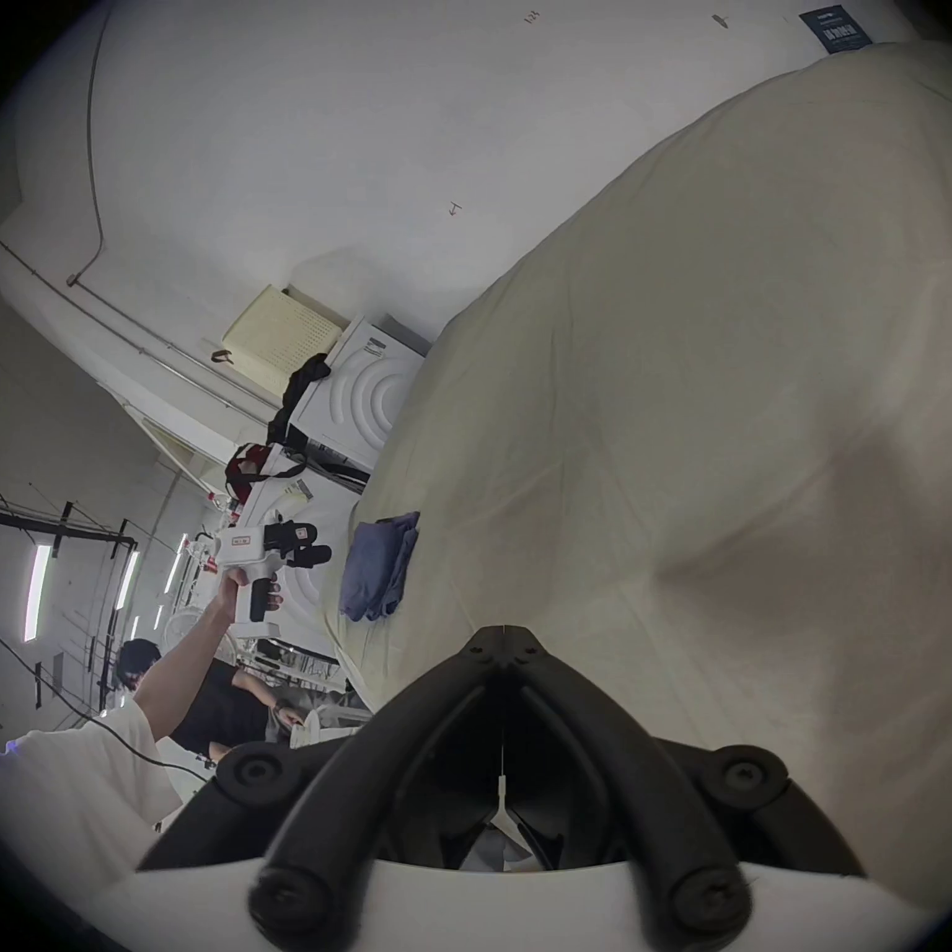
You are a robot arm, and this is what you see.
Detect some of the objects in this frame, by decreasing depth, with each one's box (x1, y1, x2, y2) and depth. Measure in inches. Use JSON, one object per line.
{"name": "beige box", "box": [223, 286, 342, 396], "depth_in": 47.6}
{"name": "white washing machine", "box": [290, 319, 424, 473], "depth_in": 46.3}
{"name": "black cloth", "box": [267, 353, 330, 449], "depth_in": 44.0}
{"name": "white washing machine", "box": [237, 446, 360, 658], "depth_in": 40.8}
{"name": "red and black bag", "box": [225, 443, 306, 505], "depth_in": 36.3}
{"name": "folded blue cloth", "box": [340, 512, 419, 622], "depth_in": 18.8}

